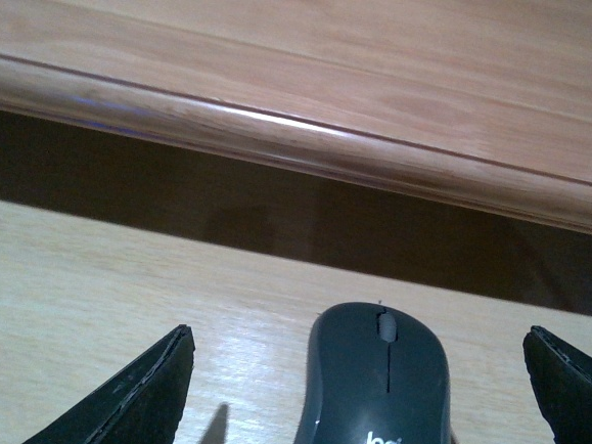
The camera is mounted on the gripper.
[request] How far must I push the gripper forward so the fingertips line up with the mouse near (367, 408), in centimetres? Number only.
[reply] 0.9
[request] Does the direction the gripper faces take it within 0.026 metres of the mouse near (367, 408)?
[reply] No.
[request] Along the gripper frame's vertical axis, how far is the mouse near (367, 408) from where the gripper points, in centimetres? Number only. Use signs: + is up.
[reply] -3.6
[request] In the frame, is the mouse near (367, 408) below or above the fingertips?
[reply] Below.
